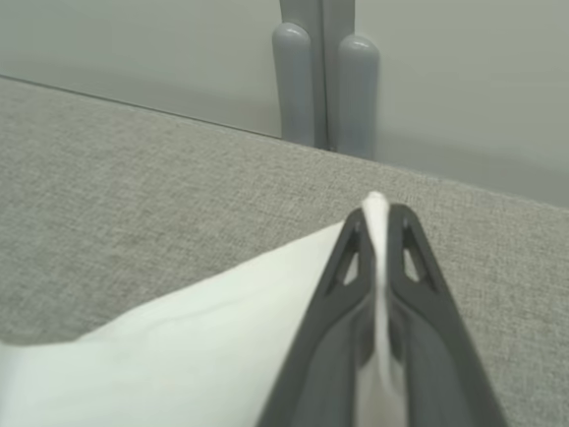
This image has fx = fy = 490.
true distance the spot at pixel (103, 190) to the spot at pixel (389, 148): 36.3 cm.
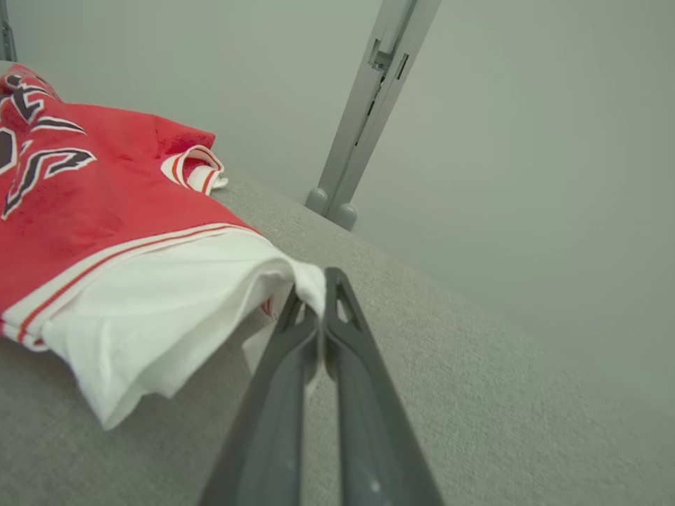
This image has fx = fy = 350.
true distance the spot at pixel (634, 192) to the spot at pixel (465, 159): 22.0 cm.
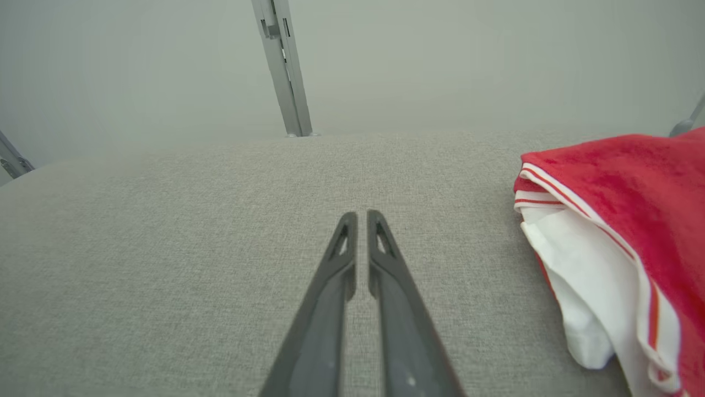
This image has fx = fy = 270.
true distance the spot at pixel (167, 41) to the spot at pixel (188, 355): 73.1 cm.
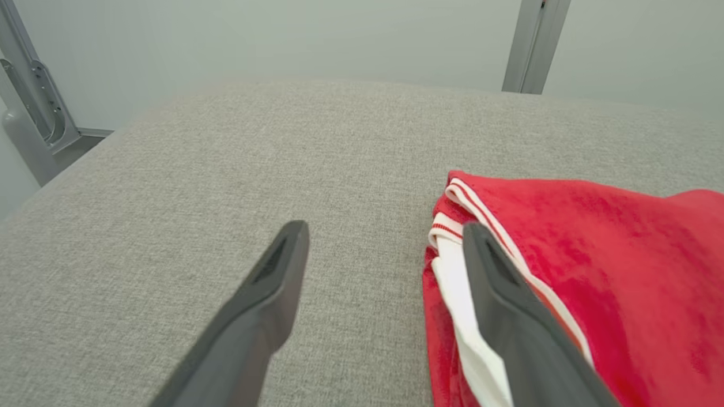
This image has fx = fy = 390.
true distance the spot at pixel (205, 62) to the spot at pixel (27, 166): 35.8 cm.
